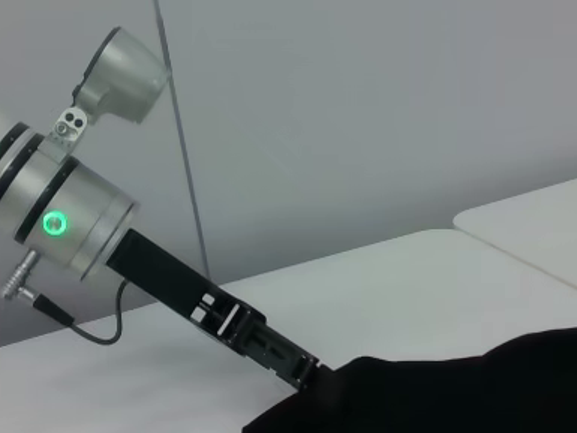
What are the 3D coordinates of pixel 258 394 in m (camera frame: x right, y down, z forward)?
(-0.019, 0.114, 0.587)

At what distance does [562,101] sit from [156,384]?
493 mm

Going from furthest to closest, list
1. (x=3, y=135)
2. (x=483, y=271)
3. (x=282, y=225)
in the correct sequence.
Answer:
(x=282, y=225), (x=483, y=271), (x=3, y=135)

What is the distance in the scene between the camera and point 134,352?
2.192 ft

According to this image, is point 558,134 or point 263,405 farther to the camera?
point 558,134

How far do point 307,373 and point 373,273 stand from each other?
0.209 m

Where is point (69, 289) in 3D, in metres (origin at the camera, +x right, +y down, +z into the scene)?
(-0.196, 0.066, 0.805)

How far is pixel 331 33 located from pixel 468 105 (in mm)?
153

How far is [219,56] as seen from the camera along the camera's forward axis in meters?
0.777

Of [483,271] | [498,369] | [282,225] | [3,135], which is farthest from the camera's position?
[282,225]

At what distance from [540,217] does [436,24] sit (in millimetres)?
193

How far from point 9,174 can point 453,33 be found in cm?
48.6

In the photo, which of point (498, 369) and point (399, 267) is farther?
point (399, 267)

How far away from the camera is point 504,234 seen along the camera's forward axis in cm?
77.8

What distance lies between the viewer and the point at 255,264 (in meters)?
0.853

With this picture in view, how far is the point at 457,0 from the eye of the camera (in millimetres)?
820

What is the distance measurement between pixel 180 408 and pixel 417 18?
0.420 metres

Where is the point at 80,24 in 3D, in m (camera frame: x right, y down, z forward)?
(-0.172, -0.159, 0.736)

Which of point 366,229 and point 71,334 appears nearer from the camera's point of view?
point 71,334

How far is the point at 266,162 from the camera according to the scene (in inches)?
32.34

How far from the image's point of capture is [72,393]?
2.043ft

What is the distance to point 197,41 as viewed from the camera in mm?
767

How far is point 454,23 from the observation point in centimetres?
82.5
